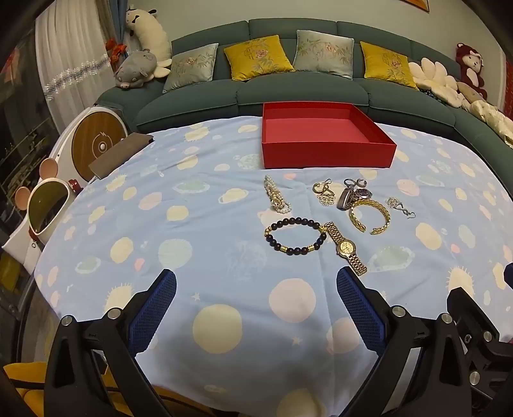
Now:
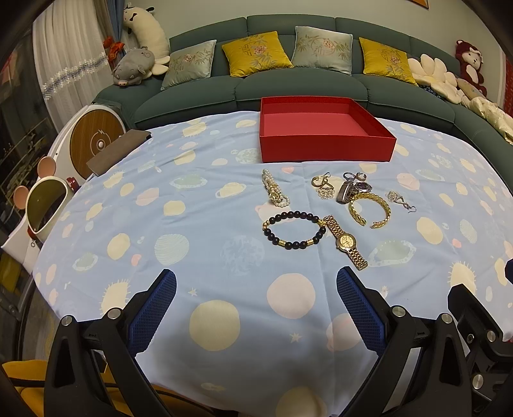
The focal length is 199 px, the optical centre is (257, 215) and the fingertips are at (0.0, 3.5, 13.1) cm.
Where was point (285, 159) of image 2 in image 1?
[286, 165]
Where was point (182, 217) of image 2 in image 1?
[185, 222]
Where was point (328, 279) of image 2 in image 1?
[328, 284]
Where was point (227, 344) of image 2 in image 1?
[229, 347]
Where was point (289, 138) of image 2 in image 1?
[291, 145]
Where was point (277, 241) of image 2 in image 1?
[278, 247]
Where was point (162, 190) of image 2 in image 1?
[165, 195]
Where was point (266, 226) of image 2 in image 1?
[267, 232]
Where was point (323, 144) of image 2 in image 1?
[325, 151]
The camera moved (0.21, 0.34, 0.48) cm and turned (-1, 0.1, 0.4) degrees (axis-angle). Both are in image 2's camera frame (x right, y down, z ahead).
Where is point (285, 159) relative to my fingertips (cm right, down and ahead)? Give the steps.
In image 1: (286, 165)
Lens distortion: small
Corrected for the turn = (286, 165) rotated by (1, -0.1, -0.4) degrees = (285, 161)
Parallax in y = 161 - 159 = 2 px, too small to triangulate
Depth by eye: about 31.2 cm
Right of the camera: about 4.5 cm
Down from the camera: about -9.1 cm
From the fingertips = (right, down, depth) - fingertips = (4.5, -9.1, 31.2) - (0.0, 3.5, 13.1) = (4.5, -12.6, 18.1) cm
Between the fingers? no
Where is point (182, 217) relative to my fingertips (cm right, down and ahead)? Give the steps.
In image 1: (185, 222)
Lens distortion: small
Corrected for the turn = (185, 222) rotated by (1, -0.1, -0.4) degrees = (185, 219)
Parallax in x = 185 - 182 = 3 px, too small to triangulate
Depth by eye: about 26.6 cm
Right of the camera: about -10.5 cm
Down from the camera: about 0.2 cm
From the fingertips = (right, down, depth) - fingertips = (-10.5, 0.2, 26.6) - (0.0, 3.5, 13.1) = (-10.5, -3.3, 13.5) cm
Between the fingers? no
